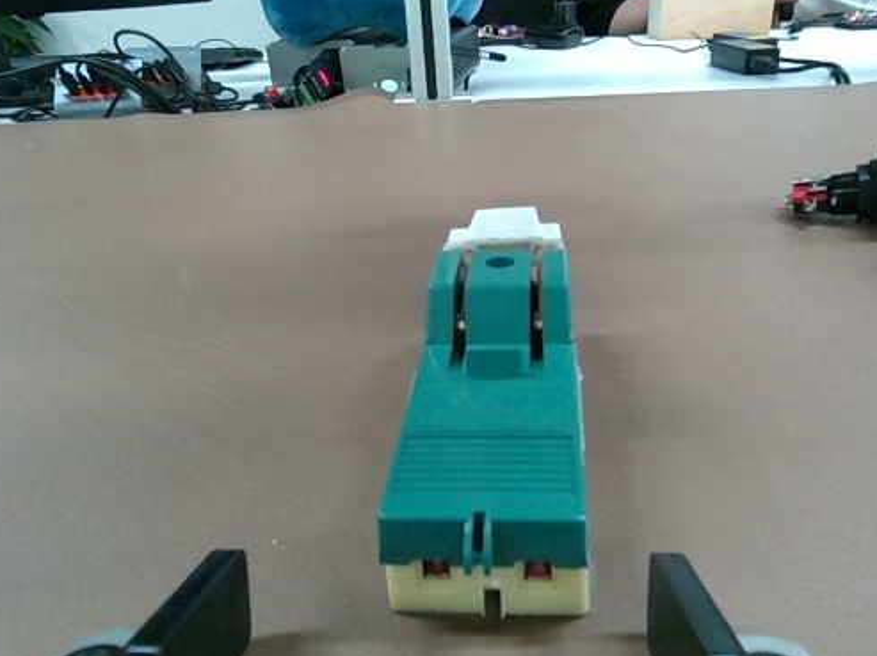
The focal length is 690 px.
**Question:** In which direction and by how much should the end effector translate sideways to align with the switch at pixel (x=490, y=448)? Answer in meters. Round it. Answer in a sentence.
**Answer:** The side-to-side move that centers the gripper on the switch at pixel (x=490, y=448) is 0.01 meters right.

